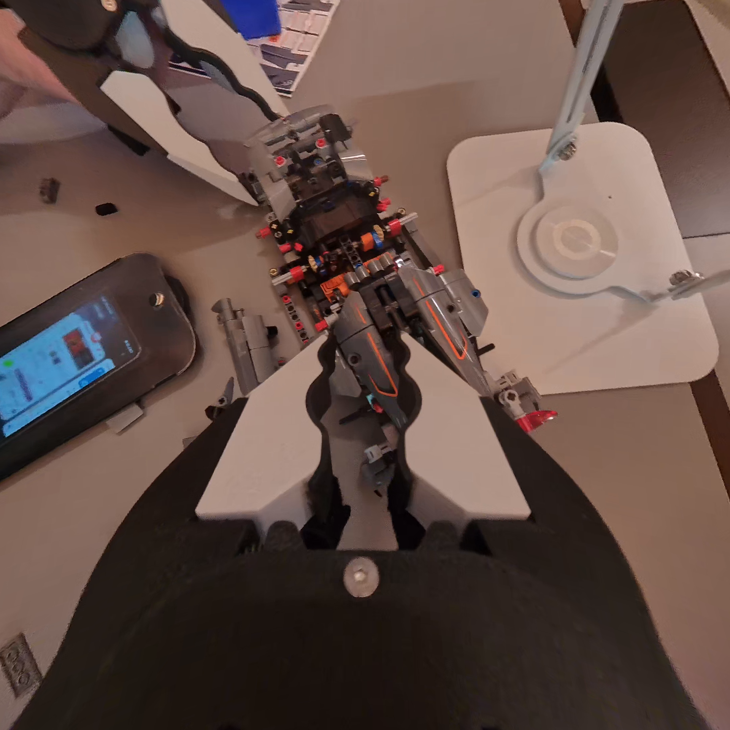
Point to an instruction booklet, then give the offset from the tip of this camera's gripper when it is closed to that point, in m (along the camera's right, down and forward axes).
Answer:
[292,51], offset (-0.072, -0.294, 0.150)

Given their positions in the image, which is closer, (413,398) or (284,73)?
(413,398)

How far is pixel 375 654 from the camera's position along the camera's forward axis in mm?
41

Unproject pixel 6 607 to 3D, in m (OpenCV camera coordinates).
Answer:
(-0.239, 0.161, 0.204)

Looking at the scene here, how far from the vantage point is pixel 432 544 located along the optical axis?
0.057 m

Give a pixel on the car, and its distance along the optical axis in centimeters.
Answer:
(332, 221), 21.1 centimeters

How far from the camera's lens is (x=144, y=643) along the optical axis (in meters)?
0.042

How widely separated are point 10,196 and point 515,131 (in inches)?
18.07

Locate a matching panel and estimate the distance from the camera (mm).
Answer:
[446,324], 171 mm

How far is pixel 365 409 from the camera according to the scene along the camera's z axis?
0.209 metres

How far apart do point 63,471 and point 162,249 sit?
0.607ft

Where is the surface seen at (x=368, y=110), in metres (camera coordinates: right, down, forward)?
(0.003, -0.235, 0.283)

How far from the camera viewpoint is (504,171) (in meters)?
0.259

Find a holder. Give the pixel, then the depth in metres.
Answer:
(582, 236), 0.233 metres

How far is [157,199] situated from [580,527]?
1.172ft

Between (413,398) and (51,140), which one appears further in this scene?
(51,140)

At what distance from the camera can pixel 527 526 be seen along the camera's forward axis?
61 mm

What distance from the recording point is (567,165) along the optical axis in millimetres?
253

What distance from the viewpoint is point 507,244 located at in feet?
0.800

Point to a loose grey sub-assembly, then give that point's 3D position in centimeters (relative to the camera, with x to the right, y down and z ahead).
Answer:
[249, 347], at (-8.1, -1.2, 21.3)

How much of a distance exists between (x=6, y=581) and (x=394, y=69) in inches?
20.26

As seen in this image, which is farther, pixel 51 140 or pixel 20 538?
pixel 51 140
